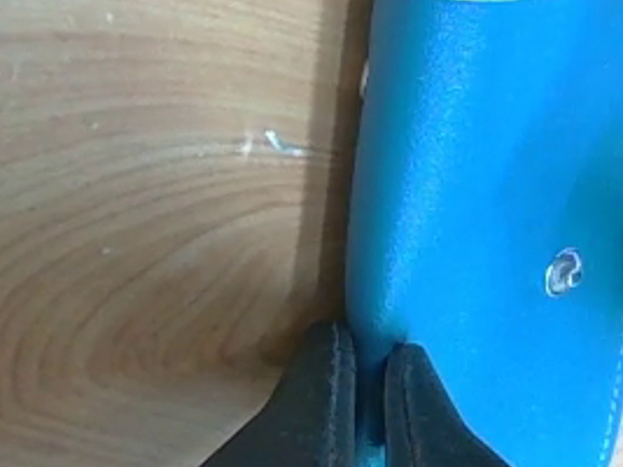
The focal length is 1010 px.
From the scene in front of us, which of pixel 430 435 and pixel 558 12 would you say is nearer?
pixel 430 435

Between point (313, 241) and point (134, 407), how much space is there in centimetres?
3.3

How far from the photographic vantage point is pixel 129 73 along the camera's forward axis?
0.115 metres

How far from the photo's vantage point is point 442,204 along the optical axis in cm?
13.8

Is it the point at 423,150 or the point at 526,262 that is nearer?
the point at 423,150

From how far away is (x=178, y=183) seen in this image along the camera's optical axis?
0.125 metres

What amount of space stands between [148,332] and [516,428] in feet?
0.242

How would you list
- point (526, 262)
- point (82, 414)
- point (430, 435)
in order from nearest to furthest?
point (430, 435)
point (82, 414)
point (526, 262)

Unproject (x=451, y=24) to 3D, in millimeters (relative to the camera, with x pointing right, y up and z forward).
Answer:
(18, 26, 126)

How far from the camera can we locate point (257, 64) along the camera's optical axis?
0.415 ft

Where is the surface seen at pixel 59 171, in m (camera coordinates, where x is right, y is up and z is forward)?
(-0.028, 0.007, 0.114)

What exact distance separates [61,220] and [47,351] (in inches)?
0.64

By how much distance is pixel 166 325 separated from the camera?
0.430 ft

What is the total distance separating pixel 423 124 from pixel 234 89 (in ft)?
0.082

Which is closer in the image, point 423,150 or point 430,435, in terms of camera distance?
point 430,435

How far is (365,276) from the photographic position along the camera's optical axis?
13.9 centimetres

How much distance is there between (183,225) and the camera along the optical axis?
0.417 ft

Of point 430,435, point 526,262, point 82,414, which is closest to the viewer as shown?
point 430,435

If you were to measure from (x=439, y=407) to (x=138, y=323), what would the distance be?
0.130 ft

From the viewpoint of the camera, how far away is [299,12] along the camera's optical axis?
0.128m

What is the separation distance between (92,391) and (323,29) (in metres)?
0.054

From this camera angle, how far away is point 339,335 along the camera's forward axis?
0.471ft

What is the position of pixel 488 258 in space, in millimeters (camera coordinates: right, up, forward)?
(27, -4, 150)
